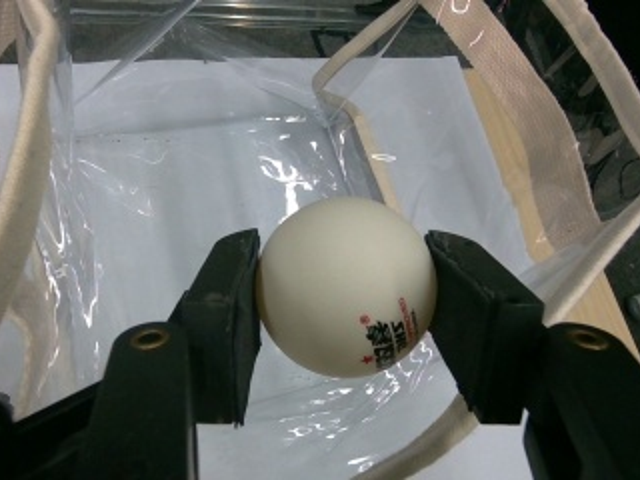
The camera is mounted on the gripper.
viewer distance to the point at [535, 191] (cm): 21.8
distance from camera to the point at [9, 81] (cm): 29.4
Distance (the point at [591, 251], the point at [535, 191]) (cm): 9.6
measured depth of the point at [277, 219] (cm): 32.3
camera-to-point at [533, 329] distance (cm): 6.8
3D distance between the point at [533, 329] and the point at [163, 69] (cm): 33.5
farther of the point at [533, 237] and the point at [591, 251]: point at [533, 237]
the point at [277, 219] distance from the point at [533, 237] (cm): 23.6
